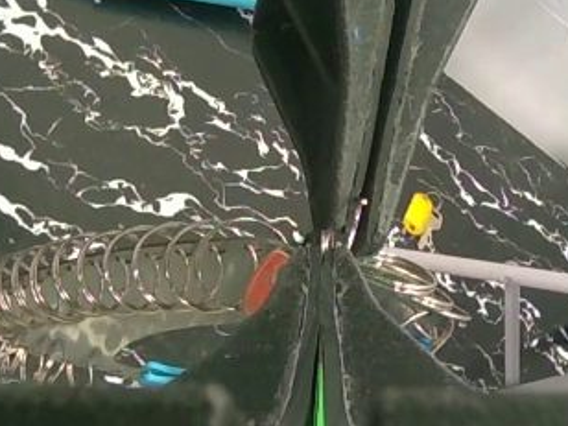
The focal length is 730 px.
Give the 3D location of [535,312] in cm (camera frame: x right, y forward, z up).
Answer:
(25.3, 71.9, -10.0)

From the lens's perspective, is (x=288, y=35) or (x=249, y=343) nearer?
(x=249, y=343)

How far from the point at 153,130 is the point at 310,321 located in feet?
1.453

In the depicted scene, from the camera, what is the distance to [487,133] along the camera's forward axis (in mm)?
786

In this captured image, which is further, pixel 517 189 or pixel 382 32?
pixel 517 189

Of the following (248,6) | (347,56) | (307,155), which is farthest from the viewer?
(248,6)

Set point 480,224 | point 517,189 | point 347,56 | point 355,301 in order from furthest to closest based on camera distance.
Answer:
point 517,189 → point 480,224 → point 347,56 → point 355,301

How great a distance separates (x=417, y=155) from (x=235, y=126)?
8.23 inches

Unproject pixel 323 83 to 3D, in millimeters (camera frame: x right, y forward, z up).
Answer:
(10, 174, 31)

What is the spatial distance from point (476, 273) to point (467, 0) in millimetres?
363

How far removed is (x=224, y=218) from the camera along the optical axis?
53.7 cm

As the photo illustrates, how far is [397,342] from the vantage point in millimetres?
95

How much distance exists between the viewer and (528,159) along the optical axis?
2.683ft

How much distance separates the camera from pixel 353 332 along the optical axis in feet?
0.320

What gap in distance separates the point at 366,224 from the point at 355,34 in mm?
43

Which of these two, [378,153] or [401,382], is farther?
[378,153]

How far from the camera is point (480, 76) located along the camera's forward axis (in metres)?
0.833

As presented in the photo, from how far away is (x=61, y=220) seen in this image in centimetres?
46.2

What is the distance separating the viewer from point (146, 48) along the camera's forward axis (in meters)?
0.549

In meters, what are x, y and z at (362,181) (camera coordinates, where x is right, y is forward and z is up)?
(0.018, 0.167, 0.007)

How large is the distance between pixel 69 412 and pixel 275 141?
22.26 inches

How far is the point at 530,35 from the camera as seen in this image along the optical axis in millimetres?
773

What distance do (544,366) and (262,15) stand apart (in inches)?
23.44
